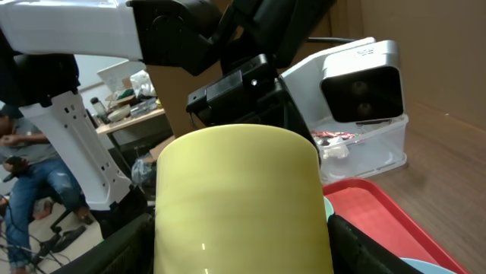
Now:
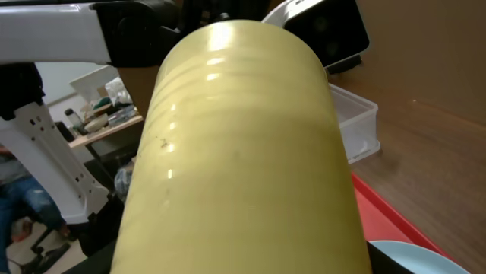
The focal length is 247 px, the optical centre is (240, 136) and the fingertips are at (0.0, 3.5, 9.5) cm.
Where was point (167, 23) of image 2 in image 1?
[202, 29]
